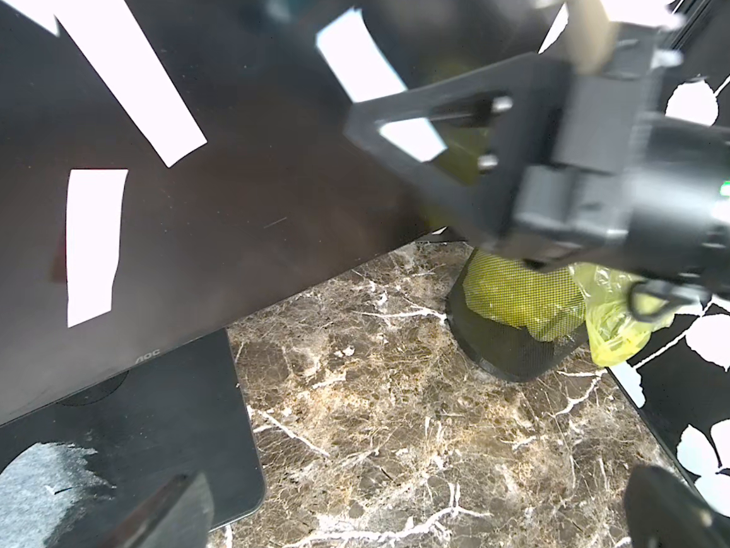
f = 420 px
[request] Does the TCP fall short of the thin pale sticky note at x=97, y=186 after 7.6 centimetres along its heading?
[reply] Yes
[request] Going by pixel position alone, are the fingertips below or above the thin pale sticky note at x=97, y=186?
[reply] Below
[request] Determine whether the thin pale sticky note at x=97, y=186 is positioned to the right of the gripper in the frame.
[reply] No
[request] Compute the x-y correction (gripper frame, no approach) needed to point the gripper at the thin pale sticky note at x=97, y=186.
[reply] 12.8 centimetres to the left / 3.2 centimetres up
